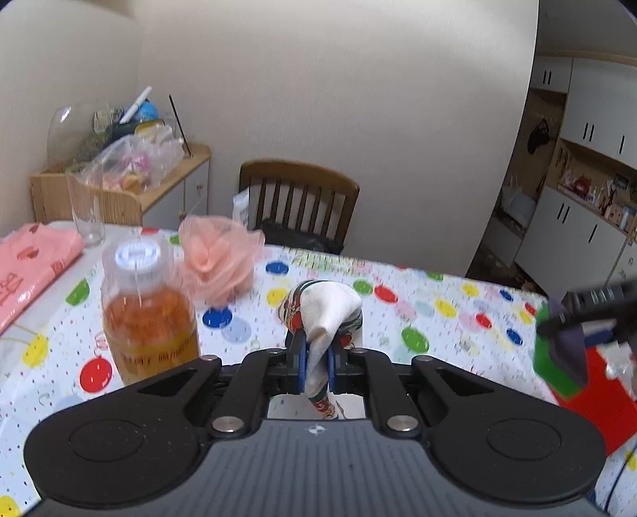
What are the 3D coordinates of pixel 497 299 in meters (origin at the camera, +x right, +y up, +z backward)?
(0.389, -0.074, -0.555)

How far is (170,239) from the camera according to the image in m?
0.515

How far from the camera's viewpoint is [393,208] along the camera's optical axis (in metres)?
1.242

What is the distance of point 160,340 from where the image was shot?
157 mm

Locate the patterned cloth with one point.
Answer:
(328, 313)

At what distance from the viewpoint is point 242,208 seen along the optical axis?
1.445ft

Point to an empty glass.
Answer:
[85,210]

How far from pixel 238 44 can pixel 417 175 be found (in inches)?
34.97

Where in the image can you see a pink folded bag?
[31,266]

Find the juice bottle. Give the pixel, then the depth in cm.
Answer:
(149, 313), 15.3 cm

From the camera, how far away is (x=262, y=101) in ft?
3.198

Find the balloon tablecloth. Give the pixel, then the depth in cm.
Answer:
(418, 310), 47.7 cm

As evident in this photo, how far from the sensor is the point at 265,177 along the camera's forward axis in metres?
1.105

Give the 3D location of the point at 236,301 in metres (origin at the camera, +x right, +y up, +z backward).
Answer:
(-0.114, -0.052, -0.414)

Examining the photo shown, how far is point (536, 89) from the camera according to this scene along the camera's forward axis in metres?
1.962

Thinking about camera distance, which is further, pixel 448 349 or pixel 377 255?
pixel 377 255

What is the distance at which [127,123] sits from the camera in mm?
704

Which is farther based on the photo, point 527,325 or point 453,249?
point 453,249

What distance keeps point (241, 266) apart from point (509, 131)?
1347 millimetres

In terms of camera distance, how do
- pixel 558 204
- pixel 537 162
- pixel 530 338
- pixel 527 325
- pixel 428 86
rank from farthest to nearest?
1. pixel 537 162
2. pixel 558 204
3. pixel 428 86
4. pixel 527 325
5. pixel 530 338

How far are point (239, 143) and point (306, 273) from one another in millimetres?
775

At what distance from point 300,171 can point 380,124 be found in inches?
14.47
